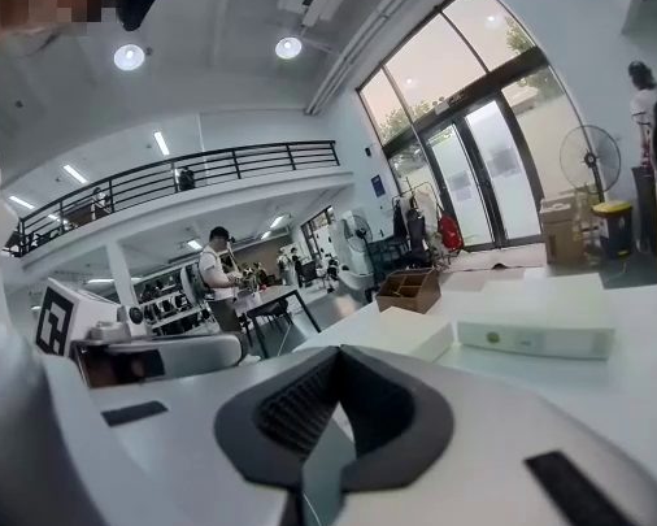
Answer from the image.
Out of the point at column 369, row 187 and the point at column 421, row 126, the one further from the camera is the point at column 369, row 187.
The estimated depth of the point at column 436, row 135 from the camera is 9 feet.
From the camera's viewpoint, the farther of the point at column 269, row 194 and the point at column 505, row 251 is the point at column 269, row 194.
